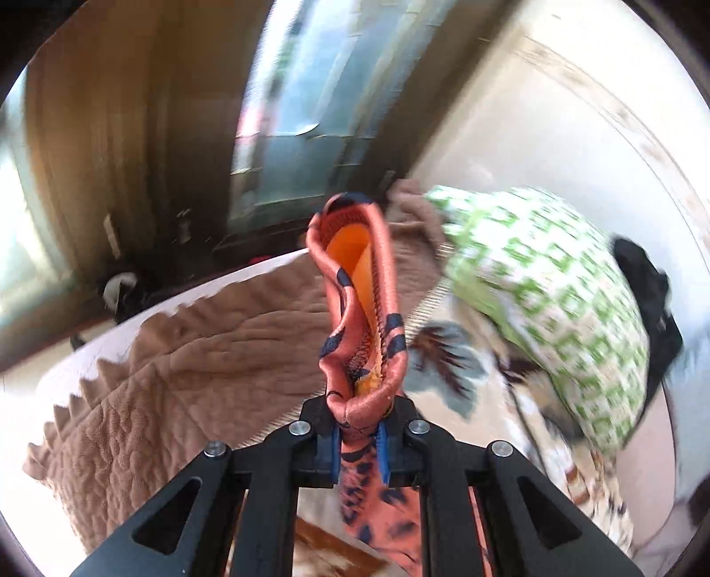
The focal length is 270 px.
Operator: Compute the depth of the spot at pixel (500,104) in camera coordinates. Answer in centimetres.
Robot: 57.6 centimetres
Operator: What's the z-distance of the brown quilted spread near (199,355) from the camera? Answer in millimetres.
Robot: 185 millimetres
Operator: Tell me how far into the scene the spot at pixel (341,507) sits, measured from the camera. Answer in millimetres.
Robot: 175 millimetres
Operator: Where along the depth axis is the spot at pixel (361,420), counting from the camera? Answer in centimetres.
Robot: 7.9 centimetres
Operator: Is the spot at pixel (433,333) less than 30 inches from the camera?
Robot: yes
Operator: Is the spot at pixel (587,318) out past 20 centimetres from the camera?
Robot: yes
